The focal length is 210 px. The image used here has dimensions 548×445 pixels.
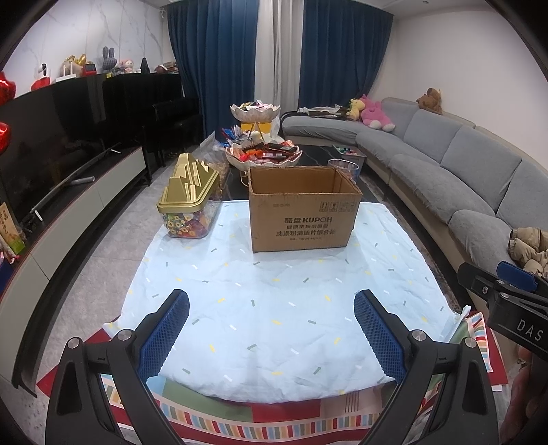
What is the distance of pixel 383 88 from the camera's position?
2.20 metres

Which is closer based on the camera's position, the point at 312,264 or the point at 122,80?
the point at 312,264

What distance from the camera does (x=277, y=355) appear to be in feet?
0.98

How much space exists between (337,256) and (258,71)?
2.63 meters

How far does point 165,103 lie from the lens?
1.47 m

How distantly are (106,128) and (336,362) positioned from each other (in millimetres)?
2070

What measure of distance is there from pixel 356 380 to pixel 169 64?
320.9 cm

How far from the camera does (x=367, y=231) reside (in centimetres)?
55.6

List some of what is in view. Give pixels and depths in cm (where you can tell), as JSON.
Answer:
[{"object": "striped mat", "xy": [274, 418]}, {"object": "TV console", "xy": [69, 192]}, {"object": "open cardboard box", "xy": [301, 219], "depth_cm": 43.3}, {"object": "pale blue cloth", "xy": [274, 308], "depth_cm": 37.1}, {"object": "two-tier snack stand", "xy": [255, 113], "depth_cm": 66.5}, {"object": "gold lid", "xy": [188, 202], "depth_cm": 45.7}]

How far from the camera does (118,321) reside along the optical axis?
12.26 inches

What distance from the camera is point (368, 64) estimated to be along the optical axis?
194.2cm

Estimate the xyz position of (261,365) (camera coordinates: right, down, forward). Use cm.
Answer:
(-1.6, 20.8, 28.5)

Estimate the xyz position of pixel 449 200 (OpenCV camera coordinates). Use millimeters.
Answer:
(909, -166, 785)

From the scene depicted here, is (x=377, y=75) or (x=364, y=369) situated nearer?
(x=364, y=369)

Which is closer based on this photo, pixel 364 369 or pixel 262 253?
pixel 364 369

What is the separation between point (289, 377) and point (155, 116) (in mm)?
1889

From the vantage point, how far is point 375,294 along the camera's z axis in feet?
1.28

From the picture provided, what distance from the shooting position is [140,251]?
1050 millimetres
